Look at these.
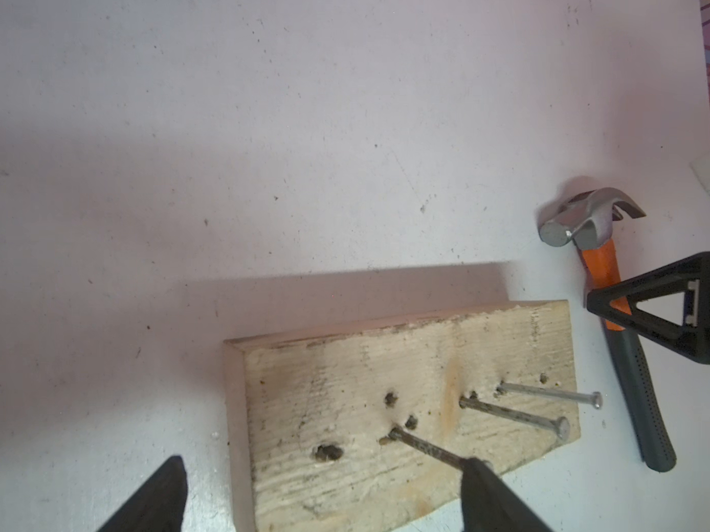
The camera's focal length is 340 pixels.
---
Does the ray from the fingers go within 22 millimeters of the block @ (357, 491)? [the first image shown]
No

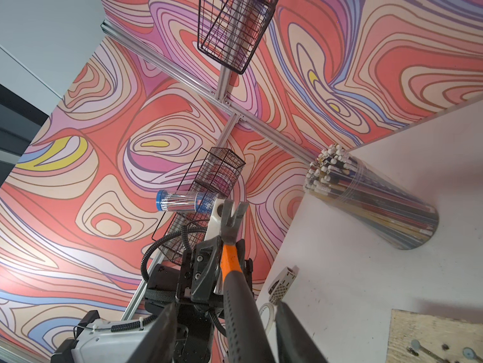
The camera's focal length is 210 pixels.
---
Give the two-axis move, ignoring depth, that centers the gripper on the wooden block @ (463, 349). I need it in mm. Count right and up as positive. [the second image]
(232, -136)

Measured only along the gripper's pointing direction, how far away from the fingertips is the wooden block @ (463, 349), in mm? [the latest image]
65

